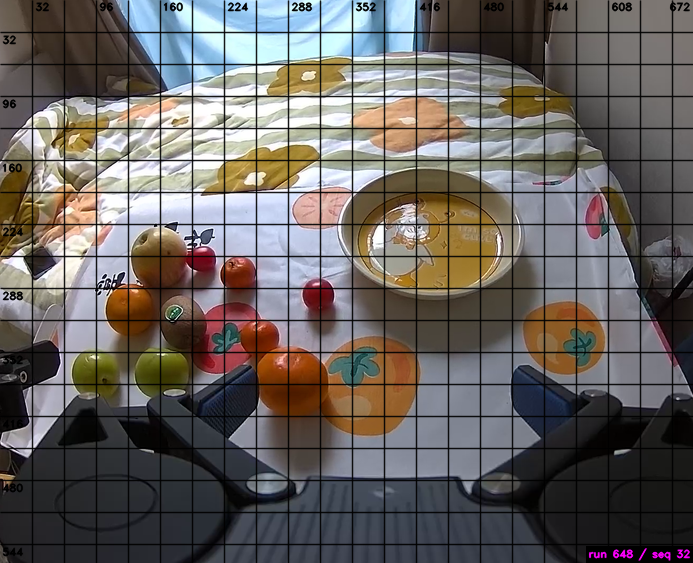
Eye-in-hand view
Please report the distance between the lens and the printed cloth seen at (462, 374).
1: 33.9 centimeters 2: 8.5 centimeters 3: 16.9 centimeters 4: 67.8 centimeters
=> 1: 33.9 centimeters
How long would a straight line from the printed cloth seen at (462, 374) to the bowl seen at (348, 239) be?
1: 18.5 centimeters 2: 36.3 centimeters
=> 1: 18.5 centimeters
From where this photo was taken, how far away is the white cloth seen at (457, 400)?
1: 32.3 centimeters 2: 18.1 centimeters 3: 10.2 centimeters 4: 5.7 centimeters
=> 1: 32.3 centimeters
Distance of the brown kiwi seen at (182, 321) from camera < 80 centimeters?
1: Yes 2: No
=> 1: Yes
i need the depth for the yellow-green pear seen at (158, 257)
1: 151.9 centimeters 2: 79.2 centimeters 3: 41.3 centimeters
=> 3: 41.3 centimeters
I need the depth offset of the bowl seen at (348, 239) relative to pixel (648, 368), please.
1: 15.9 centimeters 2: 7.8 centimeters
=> 1: 15.9 centimeters
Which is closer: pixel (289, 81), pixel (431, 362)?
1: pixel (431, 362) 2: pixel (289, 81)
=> 1: pixel (431, 362)
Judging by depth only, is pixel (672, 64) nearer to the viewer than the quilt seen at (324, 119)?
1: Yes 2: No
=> 1: Yes
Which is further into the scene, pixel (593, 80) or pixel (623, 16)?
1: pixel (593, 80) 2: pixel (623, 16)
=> 1: pixel (593, 80)
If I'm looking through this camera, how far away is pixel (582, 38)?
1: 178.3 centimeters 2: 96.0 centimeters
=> 2: 96.0 centimeters
